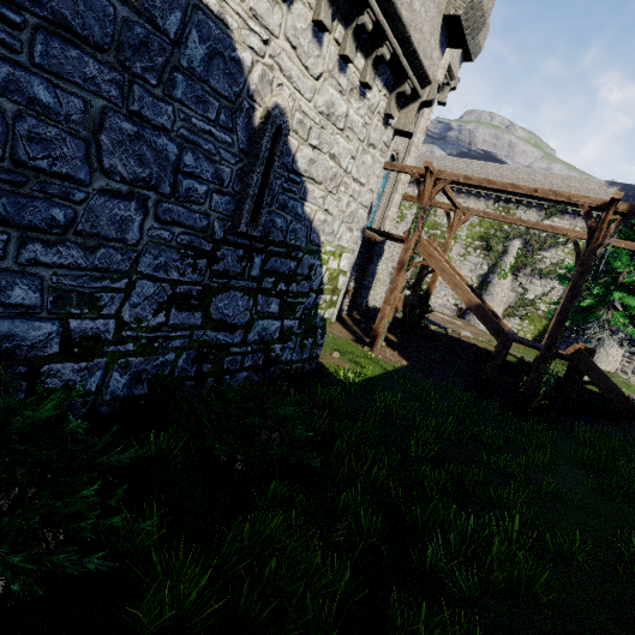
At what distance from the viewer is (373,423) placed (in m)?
9.18

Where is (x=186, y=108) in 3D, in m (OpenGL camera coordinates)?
(-1.85, 2.95, -5.40)

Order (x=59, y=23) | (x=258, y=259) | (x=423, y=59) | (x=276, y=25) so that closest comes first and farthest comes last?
1. (x=59, y=23)
2. (x=276, y=25)
3. (x=258, y=259)
4. (x=423, y=59)

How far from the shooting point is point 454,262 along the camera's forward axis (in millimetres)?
42153

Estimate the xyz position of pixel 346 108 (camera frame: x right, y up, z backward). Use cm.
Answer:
(62, 456, -842)

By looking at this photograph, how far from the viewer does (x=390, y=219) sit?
21004 mm

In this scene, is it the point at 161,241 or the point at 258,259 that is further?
the point at 258,259

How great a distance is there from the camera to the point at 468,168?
41.0 meters

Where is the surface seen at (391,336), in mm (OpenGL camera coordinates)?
(3824, -985, -19923)

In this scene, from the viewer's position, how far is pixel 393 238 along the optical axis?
19.5 meters

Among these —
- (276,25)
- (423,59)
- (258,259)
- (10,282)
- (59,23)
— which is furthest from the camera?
(423,59)

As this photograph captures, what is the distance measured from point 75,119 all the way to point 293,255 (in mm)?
5005

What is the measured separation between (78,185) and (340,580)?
5619 mm

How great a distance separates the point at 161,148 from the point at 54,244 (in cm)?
191

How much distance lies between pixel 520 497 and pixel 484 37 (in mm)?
23628

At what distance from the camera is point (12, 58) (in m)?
3.73

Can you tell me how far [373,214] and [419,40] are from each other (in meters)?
11.8

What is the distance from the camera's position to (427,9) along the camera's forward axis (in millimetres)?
8787

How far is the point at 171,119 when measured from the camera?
527 centimetres

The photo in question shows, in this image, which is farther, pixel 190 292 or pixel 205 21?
pixel 190 292

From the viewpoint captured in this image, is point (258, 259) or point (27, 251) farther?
point (258, 259)

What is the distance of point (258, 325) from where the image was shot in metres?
8.62

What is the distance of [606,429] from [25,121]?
1627 cm
